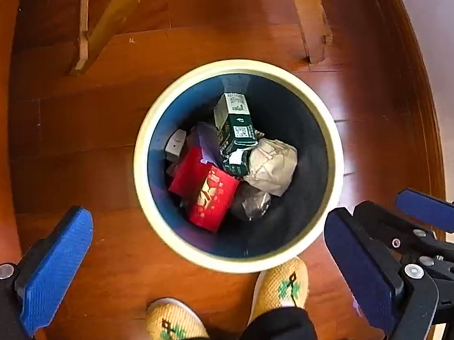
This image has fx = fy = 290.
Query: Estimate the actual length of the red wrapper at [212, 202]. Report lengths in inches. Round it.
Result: 3 inches
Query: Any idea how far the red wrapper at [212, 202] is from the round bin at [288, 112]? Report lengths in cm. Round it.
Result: 17 centimetres
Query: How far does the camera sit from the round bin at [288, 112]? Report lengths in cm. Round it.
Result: 38 centimetres
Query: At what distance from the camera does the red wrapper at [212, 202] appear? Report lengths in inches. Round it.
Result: 16 inches
